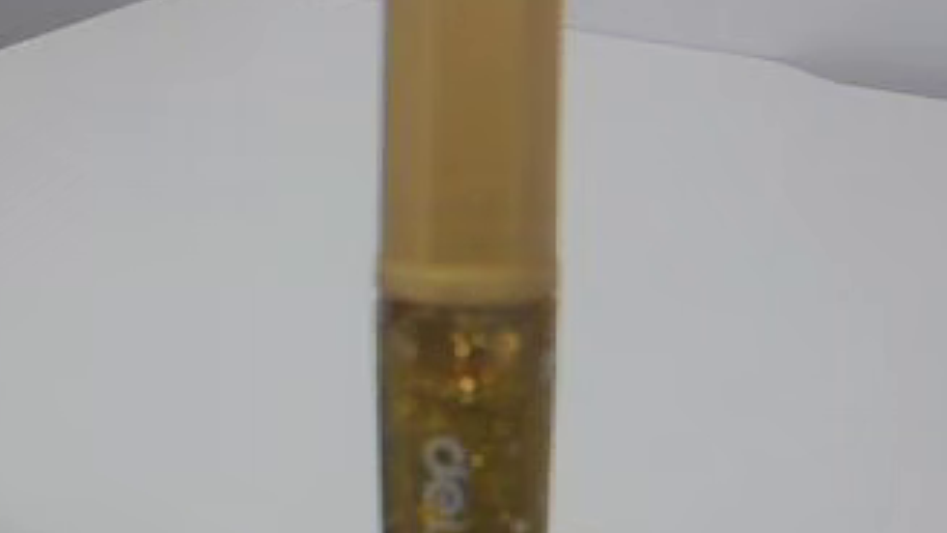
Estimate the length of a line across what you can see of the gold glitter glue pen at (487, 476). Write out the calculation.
Physical size ≈ 1.3 cm
Edge pixels: (380, 475), (548, 478)
Size in the image = √((548 − 380)² + (478 − 475)²) = 168 px
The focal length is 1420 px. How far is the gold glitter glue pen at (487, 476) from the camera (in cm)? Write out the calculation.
Distance from the camera = focal length × physical size ÷ size in the image = 1420 × 1.3 ÷ 168 = 11.0 cm
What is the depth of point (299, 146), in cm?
68.9
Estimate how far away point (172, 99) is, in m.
0.75
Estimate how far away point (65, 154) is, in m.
0.68
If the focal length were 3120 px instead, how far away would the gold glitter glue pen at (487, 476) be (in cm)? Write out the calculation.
Distance from the camera = focal length × physical size ÷ size in the image = 3120 × 1.3 ÷ 168 = 24.1 cm
